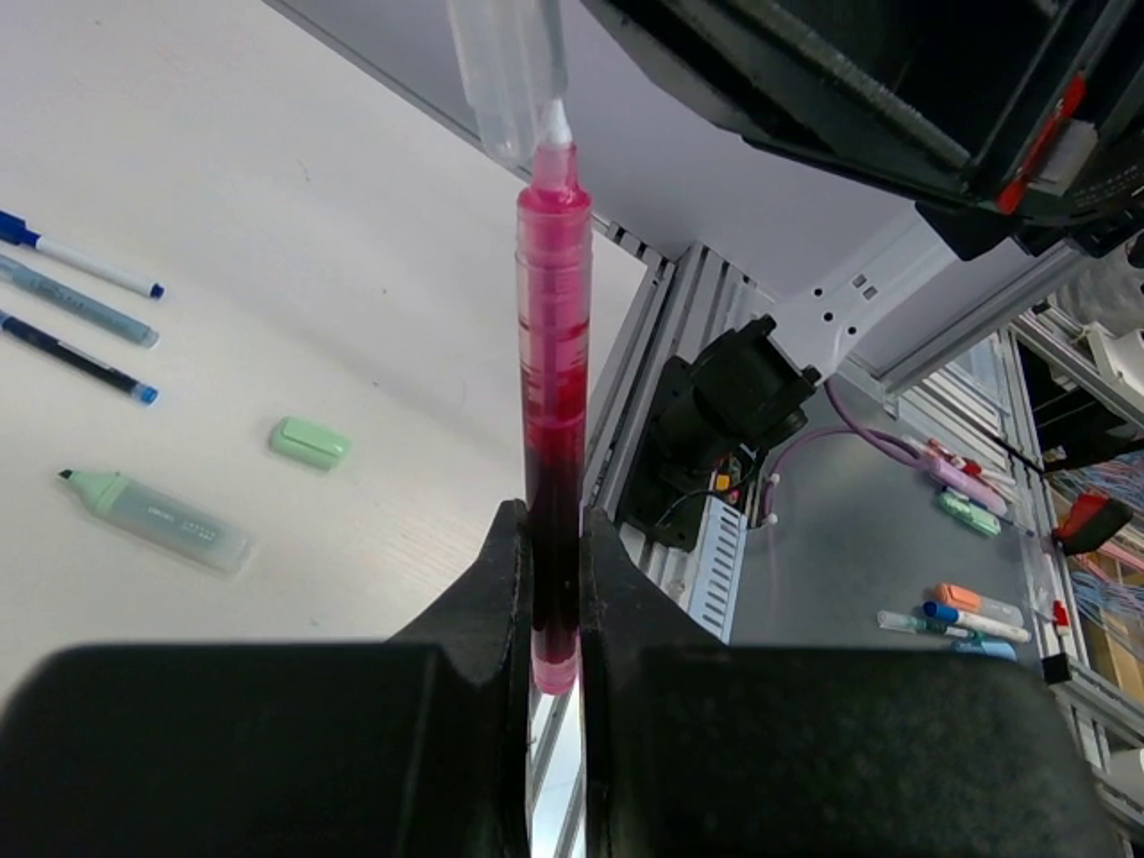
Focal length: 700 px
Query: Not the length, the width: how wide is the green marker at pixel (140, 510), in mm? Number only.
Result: 24
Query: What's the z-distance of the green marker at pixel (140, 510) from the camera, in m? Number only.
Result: 0.369
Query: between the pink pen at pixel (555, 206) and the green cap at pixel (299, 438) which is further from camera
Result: green cap
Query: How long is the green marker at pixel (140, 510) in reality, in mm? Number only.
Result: 103
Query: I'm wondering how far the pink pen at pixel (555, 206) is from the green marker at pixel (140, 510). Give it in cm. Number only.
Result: 37.4
